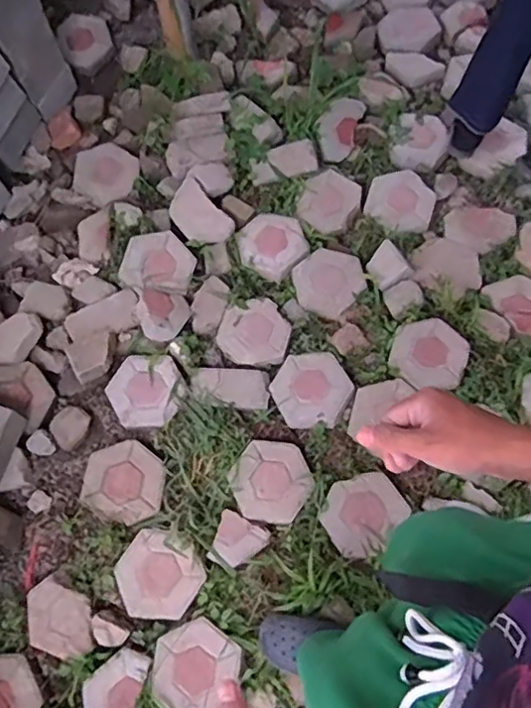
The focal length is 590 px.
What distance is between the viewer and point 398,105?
6.042ft

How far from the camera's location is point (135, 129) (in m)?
1.871

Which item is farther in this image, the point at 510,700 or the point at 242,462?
the point at 242,462

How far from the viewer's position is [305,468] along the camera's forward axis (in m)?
1.480

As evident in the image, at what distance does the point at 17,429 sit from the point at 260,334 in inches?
26.91

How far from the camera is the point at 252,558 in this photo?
1426mm

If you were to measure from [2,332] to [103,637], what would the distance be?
32.33 inches

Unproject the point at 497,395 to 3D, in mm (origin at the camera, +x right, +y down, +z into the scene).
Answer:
(606, 108, 1545)

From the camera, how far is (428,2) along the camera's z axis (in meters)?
2.030

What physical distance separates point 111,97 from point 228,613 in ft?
5.195

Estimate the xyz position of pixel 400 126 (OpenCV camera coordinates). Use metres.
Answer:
(0.430, -0.725, 1.893)

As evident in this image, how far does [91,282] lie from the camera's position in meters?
1.684

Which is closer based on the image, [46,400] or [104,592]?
[104,592]

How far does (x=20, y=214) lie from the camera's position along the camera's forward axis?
5.870 feet

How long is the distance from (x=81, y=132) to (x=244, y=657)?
158.2 cm

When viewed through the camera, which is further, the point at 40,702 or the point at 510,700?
the point at 40,702

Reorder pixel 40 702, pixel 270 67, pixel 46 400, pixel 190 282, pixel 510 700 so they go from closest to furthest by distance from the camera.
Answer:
pixel 510 700 → pixel 40 702 → pixel 46 400 → pixel 190 282 → pixel 270 67

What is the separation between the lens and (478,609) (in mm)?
460

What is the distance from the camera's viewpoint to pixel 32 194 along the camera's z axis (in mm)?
1810

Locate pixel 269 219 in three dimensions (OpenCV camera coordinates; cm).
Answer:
(1.2, -40.3, 177.3)

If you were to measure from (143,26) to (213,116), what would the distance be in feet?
1.566

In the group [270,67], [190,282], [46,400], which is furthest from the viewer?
[270,67]

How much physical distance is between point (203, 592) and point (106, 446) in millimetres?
433
